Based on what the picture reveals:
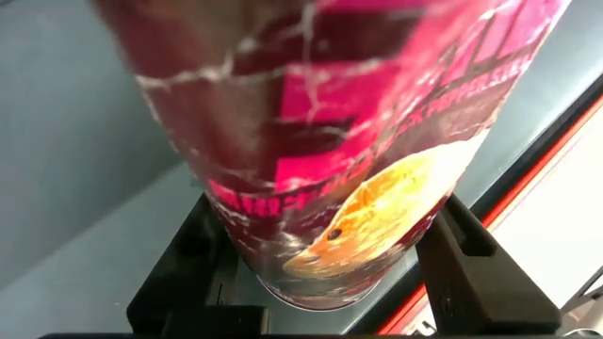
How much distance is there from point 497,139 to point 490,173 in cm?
2.3

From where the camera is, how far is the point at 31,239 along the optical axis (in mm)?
155

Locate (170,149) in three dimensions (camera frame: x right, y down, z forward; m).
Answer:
(-0.075, -0.014, 0.176)

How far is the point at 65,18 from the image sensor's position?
7.96 inches

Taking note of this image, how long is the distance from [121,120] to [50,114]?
0.135 ft

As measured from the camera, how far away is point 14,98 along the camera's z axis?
180 millimetres

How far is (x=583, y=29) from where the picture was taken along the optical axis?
0.671 ft

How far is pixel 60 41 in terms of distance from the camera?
0.194m

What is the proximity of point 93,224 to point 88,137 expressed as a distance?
51 millimetres

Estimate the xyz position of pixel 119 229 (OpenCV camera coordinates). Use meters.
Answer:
(-0.094, 0.029, 0.159)

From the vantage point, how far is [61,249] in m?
0.154

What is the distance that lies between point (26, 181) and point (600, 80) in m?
0.348

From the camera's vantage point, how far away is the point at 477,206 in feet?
0.564

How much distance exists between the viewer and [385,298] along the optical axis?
0.527ft

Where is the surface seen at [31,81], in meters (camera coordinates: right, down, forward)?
(-0.163, -0.056, 0.184)

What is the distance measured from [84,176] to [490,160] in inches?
9.05

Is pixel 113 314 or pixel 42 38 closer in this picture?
pixel 113 314

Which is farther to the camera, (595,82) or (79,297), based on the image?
(595,82)

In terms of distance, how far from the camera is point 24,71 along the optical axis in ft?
0.612
